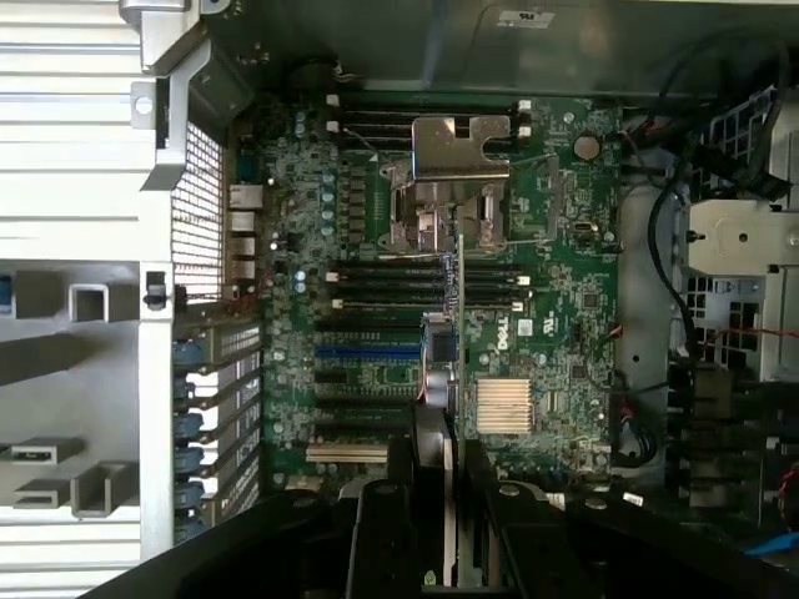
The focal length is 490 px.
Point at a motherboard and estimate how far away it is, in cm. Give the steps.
Pixel: (367, 308)
Endpoints: (258, 293), (615, 290)
Size in pixels = √((615 − 258)² + (293 − 290)²) = 357 px
Physical size ≈ 28.6 cm
Depth = focal length × physical size ÷ size in pixels = 490 × 28.6 ÷ 357 = 39.3 cm
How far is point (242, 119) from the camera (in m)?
0.366
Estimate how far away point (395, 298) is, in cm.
39.0
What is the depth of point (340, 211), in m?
0.389
